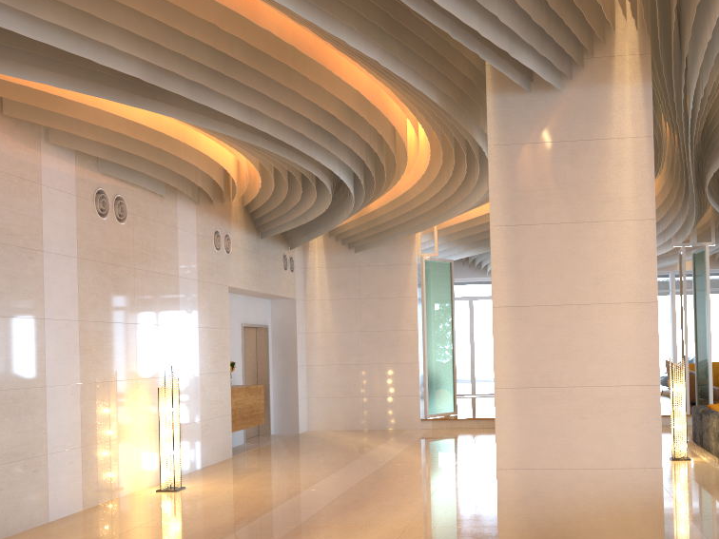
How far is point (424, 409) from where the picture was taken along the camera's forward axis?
53.7ft

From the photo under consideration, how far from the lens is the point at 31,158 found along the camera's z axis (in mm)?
8396

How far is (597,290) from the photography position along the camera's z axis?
20.6ft

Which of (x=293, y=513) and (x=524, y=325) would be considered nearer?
(x=524, y=325)

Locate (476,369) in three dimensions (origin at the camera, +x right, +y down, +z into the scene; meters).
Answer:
(3.28, 2.81, 23.47)

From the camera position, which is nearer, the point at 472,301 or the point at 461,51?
the point at 461,51

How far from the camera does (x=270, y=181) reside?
489 inches

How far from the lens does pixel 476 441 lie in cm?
1379

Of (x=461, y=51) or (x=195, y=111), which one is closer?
(x=461, y=51)

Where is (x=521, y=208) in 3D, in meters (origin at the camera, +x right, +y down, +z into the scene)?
(1.24, -0.47, 6.45)

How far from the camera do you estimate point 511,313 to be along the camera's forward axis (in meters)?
6.39

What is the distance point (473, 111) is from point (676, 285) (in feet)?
55.6

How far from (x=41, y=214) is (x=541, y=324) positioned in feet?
16.4

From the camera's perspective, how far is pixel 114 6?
565 cm

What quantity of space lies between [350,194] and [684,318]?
24.9 ft

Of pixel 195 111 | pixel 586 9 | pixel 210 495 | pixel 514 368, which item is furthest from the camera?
pixel 210 495

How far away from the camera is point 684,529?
670 centimetres

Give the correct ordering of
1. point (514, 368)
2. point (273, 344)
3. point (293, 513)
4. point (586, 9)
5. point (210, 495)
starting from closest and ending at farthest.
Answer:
point (586, 9) → point (514, 368) → point (293, 513) → point (210, 495) → point (273, 344)

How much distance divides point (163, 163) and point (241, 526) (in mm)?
4447

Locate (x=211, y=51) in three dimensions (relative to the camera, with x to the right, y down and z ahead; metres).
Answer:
(-1.07, -1.58, 6.47)

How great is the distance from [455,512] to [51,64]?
5054mm

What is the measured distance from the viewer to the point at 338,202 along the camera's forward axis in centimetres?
1265

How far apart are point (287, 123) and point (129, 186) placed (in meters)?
3.26
